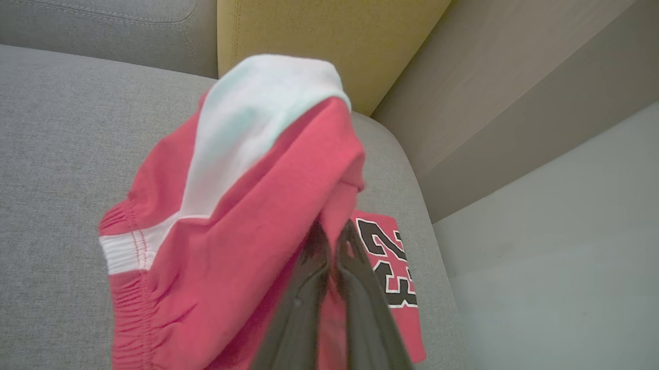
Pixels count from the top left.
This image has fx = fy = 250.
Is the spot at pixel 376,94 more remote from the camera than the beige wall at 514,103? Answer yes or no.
Yes.
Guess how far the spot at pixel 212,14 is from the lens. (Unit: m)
0.442 meters.
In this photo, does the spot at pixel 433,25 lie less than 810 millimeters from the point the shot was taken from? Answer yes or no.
Yes.
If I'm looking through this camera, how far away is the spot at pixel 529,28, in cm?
28.0 centimeters.
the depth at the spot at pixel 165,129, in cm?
25.3 centimeters.
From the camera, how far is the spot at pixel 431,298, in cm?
28.3 centimeters.
